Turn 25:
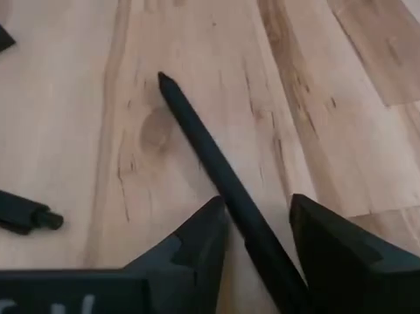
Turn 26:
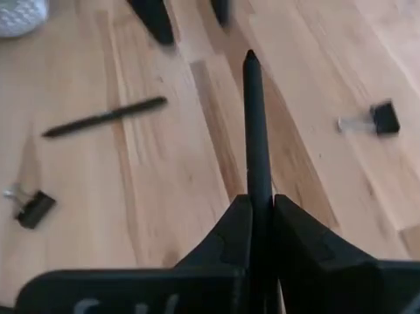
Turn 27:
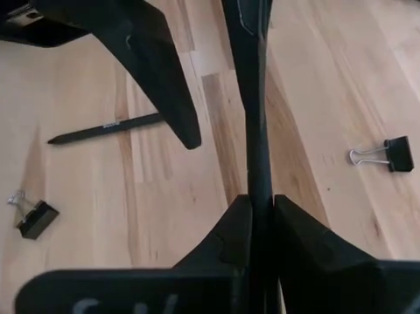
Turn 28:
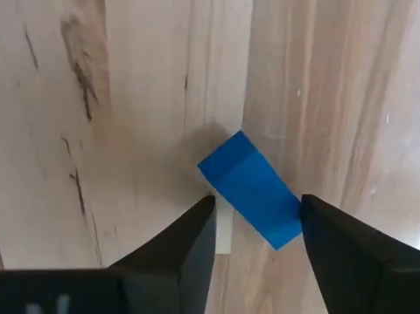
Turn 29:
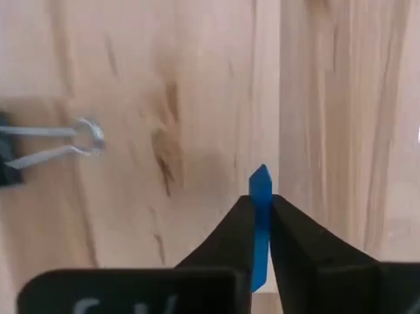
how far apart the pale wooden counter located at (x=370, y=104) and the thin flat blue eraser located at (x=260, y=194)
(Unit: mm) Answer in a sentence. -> The actual distance between the pale wooden counter located at (x=370, y=104) and the thin flat blue eraser located at (x=260, y=194) is close to 68 mm.
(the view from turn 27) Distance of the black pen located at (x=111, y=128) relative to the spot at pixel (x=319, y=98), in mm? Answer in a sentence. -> A straight line from the spot at pixel (x=319, y=98) to the black pen located at (x=111, y=128) would be 225 mm long.
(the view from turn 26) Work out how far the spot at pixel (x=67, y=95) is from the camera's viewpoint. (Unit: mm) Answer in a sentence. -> The camera sees the spot at pixel (x=67, y=95) at a depth of 347 mm.
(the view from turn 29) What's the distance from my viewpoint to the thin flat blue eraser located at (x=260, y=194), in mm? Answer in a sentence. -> From where the picture was taken, the thin flat blue eraser located at (x=260, y=194) is about 101 mm away.
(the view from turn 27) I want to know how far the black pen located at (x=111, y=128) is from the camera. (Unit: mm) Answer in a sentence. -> Measured from the camera, the black pen located at (x=111, y=128) is 314 mm away.
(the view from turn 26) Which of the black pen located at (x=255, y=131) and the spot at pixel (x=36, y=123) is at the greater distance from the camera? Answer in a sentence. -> Comparing how far the black pen located at (x=255, y=131) and the spot at pixel (x=36, y=123) are from the camera, the farther is the spot at pixel (x=36, y=123).
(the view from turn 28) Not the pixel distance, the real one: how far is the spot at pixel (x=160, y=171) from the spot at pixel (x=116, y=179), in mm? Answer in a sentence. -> The distance from the spot at pixel (x=160, y=171) to the spot at pixel (x=116, y=179) is 16 mm.
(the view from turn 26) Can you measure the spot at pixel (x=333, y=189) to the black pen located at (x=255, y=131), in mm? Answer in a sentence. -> The distance of the spot at pixel (x=333, y=189) from the black pen located at (x=255, y=131) is about 176 mm.
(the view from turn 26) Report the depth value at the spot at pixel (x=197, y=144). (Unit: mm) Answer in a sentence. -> Seen from the camera, the spot at pixel (x=197, y=144) lies at a depth of 294 mm.
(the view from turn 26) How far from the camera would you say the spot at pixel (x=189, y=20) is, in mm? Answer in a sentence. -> The distance between the lens and the spot at pixel (x=189, y=20) is 367 mm.
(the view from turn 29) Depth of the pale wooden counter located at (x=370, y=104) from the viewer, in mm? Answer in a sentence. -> Relative to the camera, the pale wooden counter located at (x=370, y=104) sits at a depth of 121 mm.
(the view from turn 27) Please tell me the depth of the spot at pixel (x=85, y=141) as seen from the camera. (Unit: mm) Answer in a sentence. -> The spot at pixel (x=85, y=141) is at a depth of 319 mm.
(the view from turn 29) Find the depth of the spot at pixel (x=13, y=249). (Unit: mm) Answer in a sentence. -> From the lens, the spot at pixel (x=13, y=249) is about 144 mm away.
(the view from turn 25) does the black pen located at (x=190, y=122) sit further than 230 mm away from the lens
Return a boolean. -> False
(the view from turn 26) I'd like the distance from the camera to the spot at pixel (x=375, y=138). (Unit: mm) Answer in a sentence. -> The camera is separated from the spot at pixel (x=375, y=138) by 265 mm.
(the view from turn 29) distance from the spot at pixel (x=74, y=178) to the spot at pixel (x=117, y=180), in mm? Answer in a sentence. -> Taking depth into account, the spot at pixel (x=74, y=178) and the spot at pixel (x=117, y=180) are 19 mm apart.
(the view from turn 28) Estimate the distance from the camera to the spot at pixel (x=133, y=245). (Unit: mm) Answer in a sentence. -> The distance between the lens and the spot at pixel (x=133, y=245) is 113 mm.
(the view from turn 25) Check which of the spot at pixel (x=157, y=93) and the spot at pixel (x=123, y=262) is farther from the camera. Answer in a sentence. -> Between the spot at pixel (x=157, y=93) and the spot at pixel (x=123, y=262), the more distant from the lens is the spot at pixel (x=157, y=93).
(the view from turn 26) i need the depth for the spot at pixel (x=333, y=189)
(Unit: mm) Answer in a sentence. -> The spot at pixel (x=333, y=189) appears at a camera distance of 252 mm.
